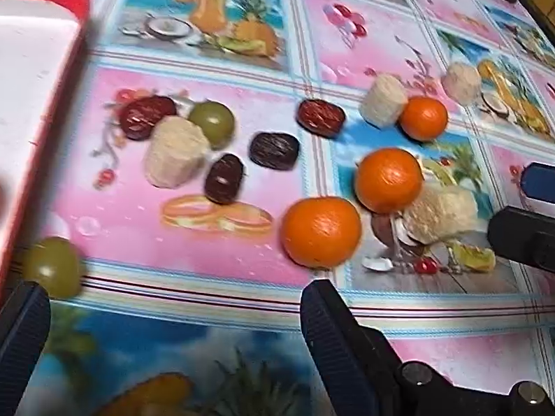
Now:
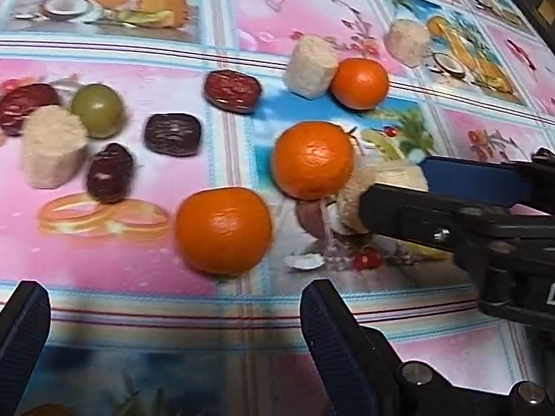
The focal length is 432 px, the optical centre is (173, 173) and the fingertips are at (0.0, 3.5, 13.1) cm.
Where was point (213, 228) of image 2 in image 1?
[319, 229]
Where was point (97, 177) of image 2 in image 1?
[217, 181]
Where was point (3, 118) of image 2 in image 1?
[128, 123]
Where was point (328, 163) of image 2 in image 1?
[403, 183]
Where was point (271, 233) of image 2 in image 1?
[359, 237]
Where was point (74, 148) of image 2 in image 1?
[199, 155]
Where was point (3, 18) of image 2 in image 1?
[110, 32]
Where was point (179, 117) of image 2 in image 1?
[283, 136]
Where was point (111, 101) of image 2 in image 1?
[225, 117]
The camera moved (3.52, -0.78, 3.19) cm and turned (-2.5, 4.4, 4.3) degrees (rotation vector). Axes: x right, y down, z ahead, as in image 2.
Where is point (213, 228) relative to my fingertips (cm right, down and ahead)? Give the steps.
In image 1: (319, 229)
Lens distortion: too large to triangulate
Estimated depth ≈ 14.6 cm
Right of the camera = (x − centre x) × depth / focal length = (213 − 173) × 14.6 / 432 = 1.4 cm
Down from the camera = (y − centre y) × depth / focal length = (228 − 173) × 14.6 / 432 = 1.9 cm
From the fingertips = (right, down, depth) − fingertips = (1.4, 1.9, 14.6) − (0.0, 3.5, 13.1) = (1.4, -1.6, 1.5) cm
Would the fingertips close on that exact spot? no
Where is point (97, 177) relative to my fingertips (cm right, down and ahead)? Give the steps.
In image 1: (217, 181)
Lens distortion: small
With the camera's turn undone = (217, 181) rotated by (2.5, -4.4, -4.3) degrees = (183, 160)
Parallax in x = 183 − 97 = 86 px
Pixels from centre = 183 − 173 = 10 px
Depth = (focal length × move right − pixels from centre × move ahead) / parallax = (432 × 3.52 − 10 × 3.19) / 86 = (1520.64 − 31.9) / 86 = 1488.74 / 86 = 17.3 cm
Right of the camera = (x − centre x) × depth / focal length = (97 − 173) × 17.3 / 432 = -3.0 cm
Down from the camera = (y − centre y) × depth / focal length = (177 − 173) × 17.3 / 432 = 0.2 cm
From the fingertips = (right, down, depth) − fingertips = (-3.0, 0.2, 17.3) − (0.0, 3.5, 13.1) = (-3.0, -3.3, 4.2) cm
Would the fingertips close on that exact spot? no
